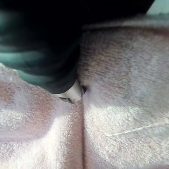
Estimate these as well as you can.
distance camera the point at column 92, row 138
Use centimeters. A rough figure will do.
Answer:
10 centimetres
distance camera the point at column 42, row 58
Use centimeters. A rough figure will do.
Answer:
5 centimetres
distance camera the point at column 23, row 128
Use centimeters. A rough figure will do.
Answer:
10 centimetres
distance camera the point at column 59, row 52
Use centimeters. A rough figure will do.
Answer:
6 centimetres
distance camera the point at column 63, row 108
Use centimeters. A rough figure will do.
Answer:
10 centimetres
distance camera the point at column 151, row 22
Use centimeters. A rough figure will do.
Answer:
10 centimetres
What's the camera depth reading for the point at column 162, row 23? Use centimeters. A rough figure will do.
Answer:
10 centimetres
